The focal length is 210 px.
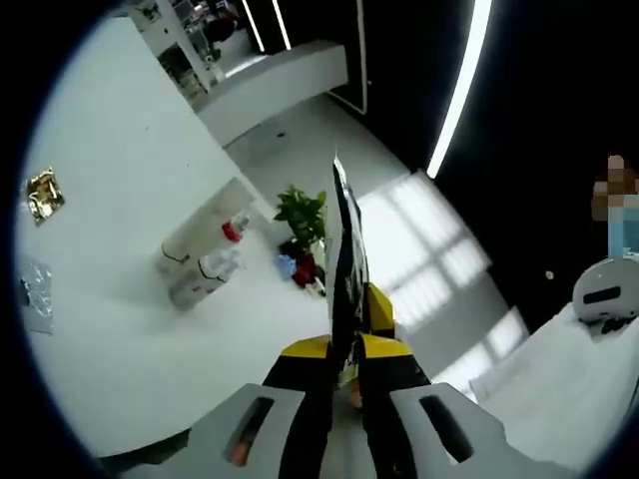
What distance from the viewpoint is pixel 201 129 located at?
73.2 centimetres

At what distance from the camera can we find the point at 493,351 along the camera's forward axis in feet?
6.28

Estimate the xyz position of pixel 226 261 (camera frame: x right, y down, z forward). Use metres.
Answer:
(-0.143, 0.020, 0.238)

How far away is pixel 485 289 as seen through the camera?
2.17 meters

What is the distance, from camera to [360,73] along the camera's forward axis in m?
2.22

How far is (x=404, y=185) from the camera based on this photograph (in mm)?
2631

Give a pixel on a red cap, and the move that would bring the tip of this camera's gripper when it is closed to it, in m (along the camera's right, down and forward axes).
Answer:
[233,232], offset (-0.153, -0.071, 0.155)

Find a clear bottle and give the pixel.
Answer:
[205, 279]

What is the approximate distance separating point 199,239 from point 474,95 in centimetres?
264.5

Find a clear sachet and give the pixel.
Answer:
(35, 294)

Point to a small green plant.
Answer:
[302,213]

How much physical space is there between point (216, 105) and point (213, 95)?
0.20 meters

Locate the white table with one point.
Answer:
[110,130]

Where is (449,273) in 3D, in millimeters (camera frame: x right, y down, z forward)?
(1312, 330, 2273)

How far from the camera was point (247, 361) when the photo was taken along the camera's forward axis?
312 mm

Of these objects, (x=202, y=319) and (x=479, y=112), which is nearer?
(x=202, y=319)

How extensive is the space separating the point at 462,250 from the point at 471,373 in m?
1.58

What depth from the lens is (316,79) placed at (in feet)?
7.15

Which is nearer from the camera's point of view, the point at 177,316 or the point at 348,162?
the point at 177,316

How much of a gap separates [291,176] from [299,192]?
5.837ft

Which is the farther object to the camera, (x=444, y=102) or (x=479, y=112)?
(x=444, y=102)

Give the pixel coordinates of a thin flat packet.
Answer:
(344, 239)

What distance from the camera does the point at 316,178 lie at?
2.69 m
